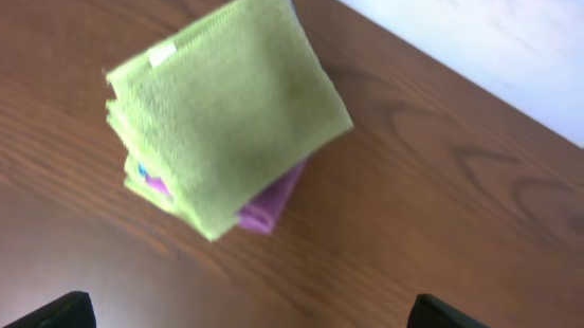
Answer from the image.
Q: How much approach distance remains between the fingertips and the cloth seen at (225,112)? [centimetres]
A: The approach-axis offset between the TCP and the cloth seen at (225,112) is 16.0 centimetres.
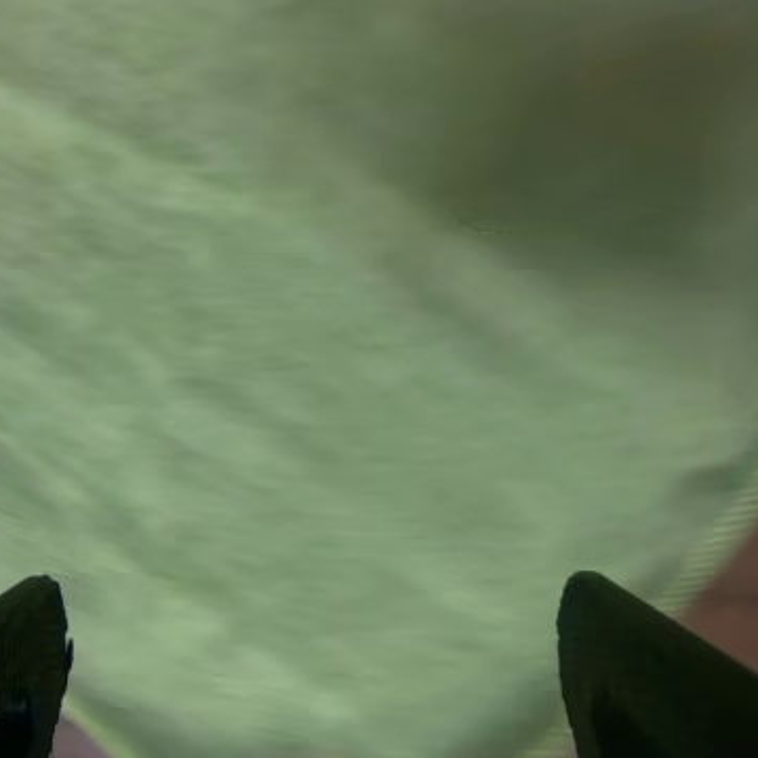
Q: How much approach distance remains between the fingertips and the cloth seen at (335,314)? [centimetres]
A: The approach-axis offset between the TCP and the cloth seen at (335,314) is 11.4 centimetres.
